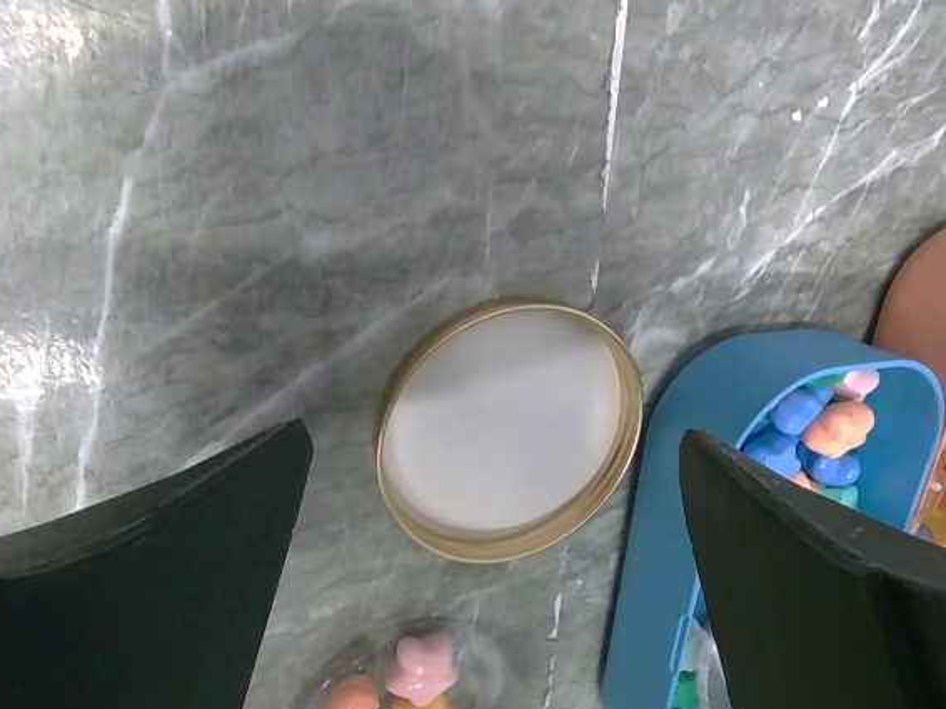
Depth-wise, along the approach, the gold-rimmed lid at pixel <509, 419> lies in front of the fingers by 34 millimeters.
